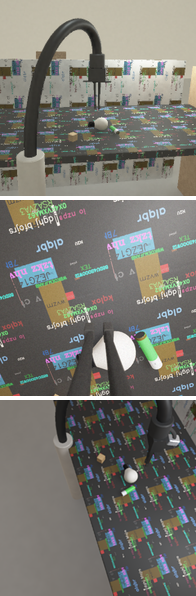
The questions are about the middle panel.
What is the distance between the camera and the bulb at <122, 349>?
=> The bulb at <122, 349> sits about 175 mm away.
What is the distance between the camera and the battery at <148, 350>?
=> The battery at <148, 350> sits about 213 mm away.
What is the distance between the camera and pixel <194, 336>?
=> Pixel <194, 336> sits about 230 mm away.
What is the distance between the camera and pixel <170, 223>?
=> Pixel <170, 223> sits about 193 mm away.
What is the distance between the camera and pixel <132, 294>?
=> Pixel <132, 294> sits about 212 mm away.
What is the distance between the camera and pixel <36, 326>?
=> Pixel <36, 326> sits about 219 mm away.
